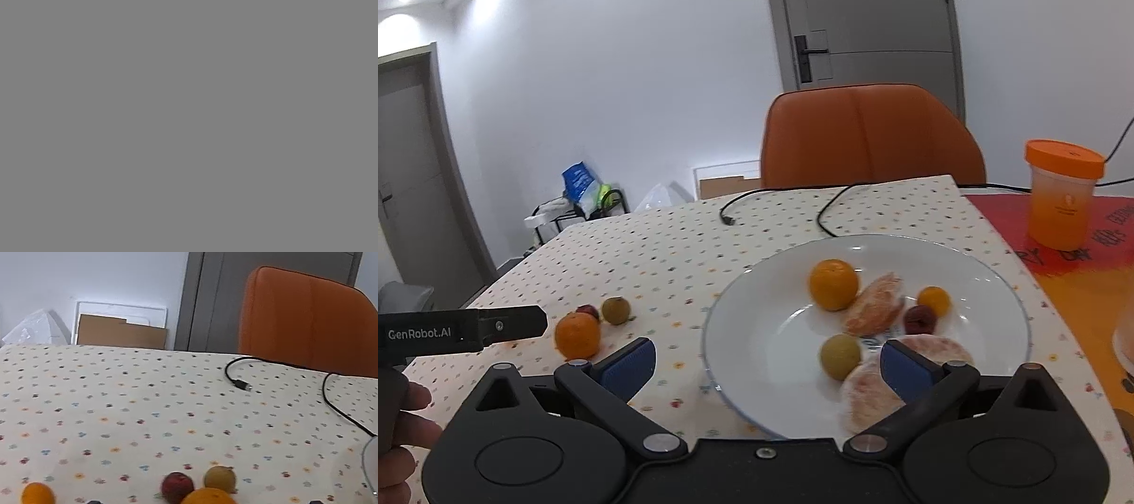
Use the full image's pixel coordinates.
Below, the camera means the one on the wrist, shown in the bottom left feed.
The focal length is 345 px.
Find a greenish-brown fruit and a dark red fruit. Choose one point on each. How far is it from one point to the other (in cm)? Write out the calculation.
Greenish-brown fruit: pixel (220, 478), depth ≈ 26.4 cm
Dark red fruit: pixel (177, 488), depth ≈ 25.1 cm
Gap across the image ≈ 3.2 cm
Depth gap = 26.4 - 25.1 = 1.3 cm
Straight-line distance = sqrt(gap across the image^2 + depth gap^2) = sqrt(3.2^2 + 1.3^2) = 3.5 cm
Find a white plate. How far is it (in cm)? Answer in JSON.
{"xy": [377, 467], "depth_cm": 30.1}
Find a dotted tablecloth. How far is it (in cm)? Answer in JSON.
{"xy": [118, 411], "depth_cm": 35.6}
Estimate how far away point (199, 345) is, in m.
1.762
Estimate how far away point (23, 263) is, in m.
1.437
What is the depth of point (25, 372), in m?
0.401
